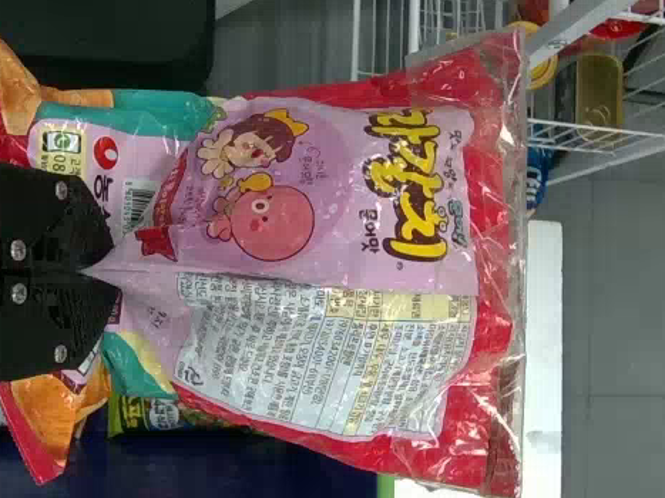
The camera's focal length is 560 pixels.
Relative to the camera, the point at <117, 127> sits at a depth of 19.6 centimeters.
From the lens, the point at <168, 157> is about 20.2 centimeters away.
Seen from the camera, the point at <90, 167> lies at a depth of 18.9 centimeters.
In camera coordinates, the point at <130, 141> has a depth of 19.7 centimeters.
